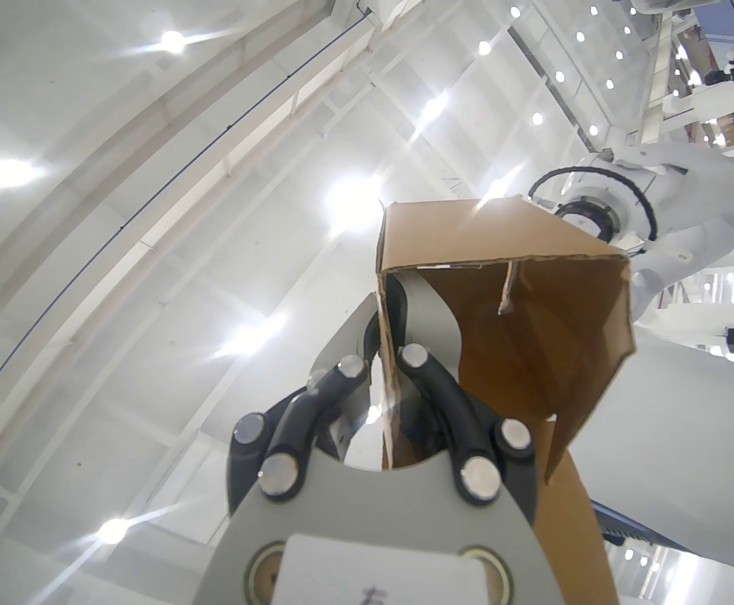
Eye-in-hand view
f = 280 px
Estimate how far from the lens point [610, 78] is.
approx. 4.56 meters
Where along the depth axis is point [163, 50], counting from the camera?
approx. 2.95 meters
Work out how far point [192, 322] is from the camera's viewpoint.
approx. 3.95 meters
